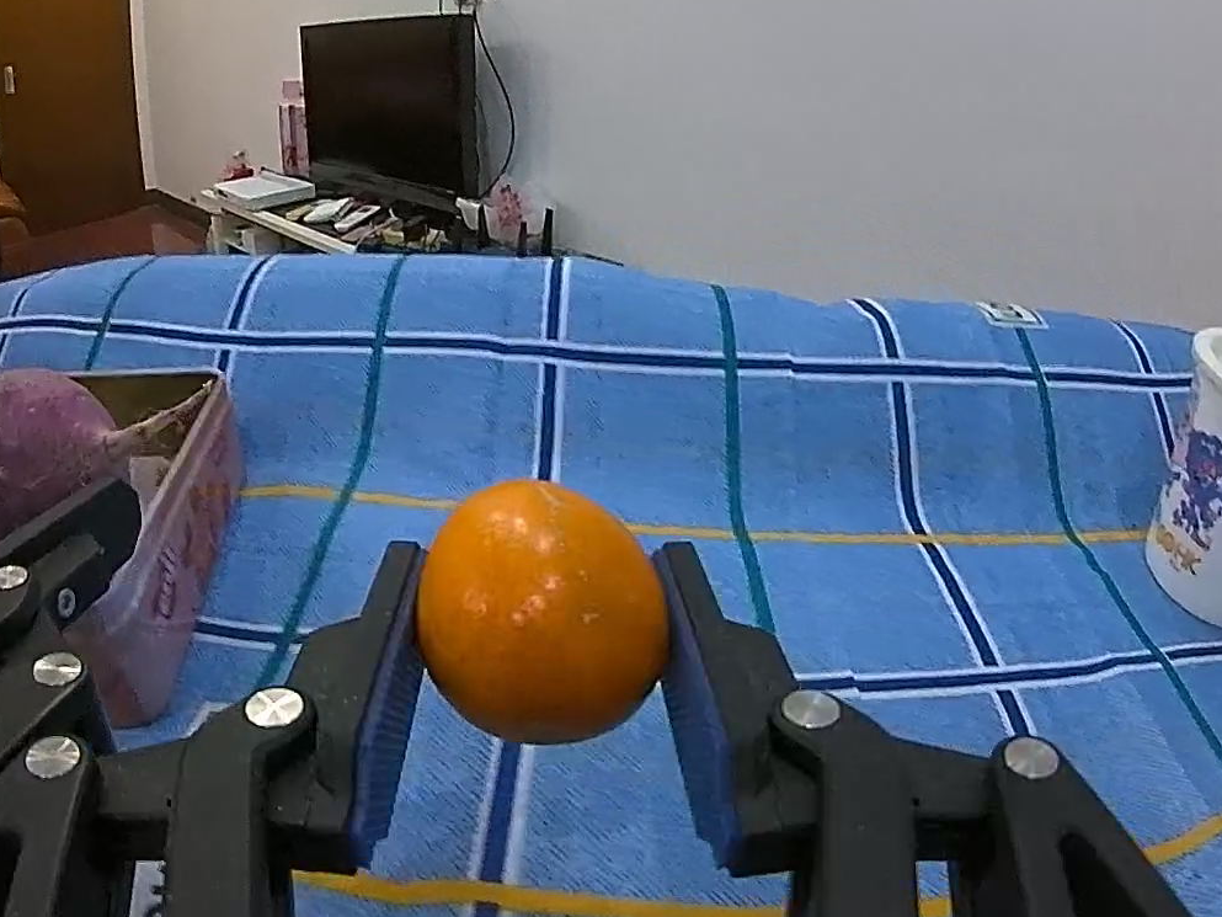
### To slide the radish located at [22, 441] toward the centre of the photo, which side of it should I push, left or right?
left

### Scanning this photo from top to bottom, which do you reach first, the orange located at [542, 618] or the radish located at [22, 441]?
the radish

### Ranking the objects by how close they appear to the image's bottom edge, closest first, does the radish located at [22, 441] rank above the orange located at [542, 618]?
no

